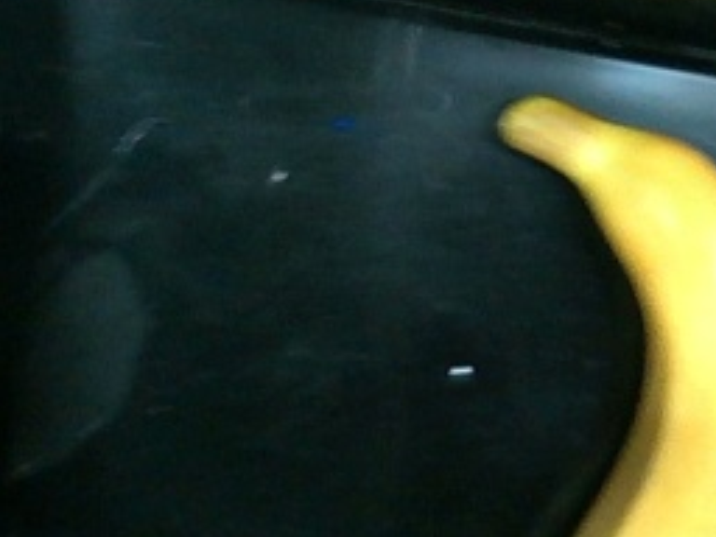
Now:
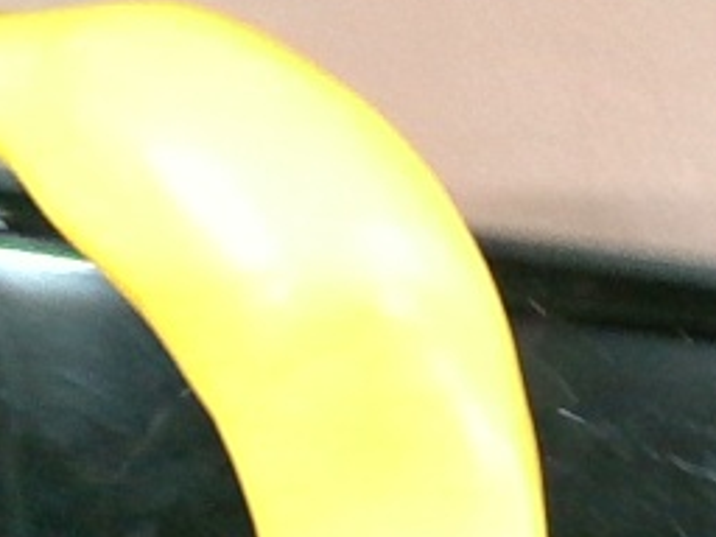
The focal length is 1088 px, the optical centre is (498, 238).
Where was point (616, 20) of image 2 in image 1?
out of view
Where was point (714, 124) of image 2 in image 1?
out of view
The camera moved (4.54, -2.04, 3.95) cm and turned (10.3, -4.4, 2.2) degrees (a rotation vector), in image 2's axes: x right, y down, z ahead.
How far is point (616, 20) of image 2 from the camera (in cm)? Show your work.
Same point in image 1: out of view, so can't triangulate
Depth by eye ≈ 28.6 cm
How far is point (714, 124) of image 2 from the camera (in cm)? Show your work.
Same point in image 1: out of view, so can't triangulate
Depth by eye ≈ 28.6 cm
